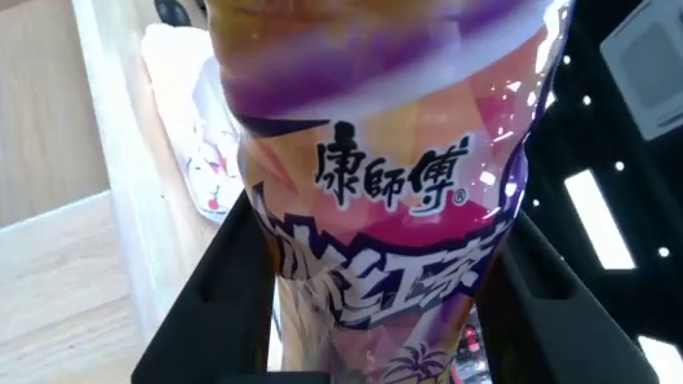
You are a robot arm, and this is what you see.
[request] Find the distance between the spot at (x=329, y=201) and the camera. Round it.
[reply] approximately 0.07m
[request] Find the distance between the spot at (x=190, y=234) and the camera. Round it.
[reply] approximately 0.47m
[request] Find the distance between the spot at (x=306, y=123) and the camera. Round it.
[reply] approximately 0.06m
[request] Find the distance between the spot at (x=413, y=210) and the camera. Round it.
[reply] approximately 0.07m
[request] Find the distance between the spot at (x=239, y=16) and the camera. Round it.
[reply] approximately 0.06m
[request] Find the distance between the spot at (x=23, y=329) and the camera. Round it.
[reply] approximately 0.34m
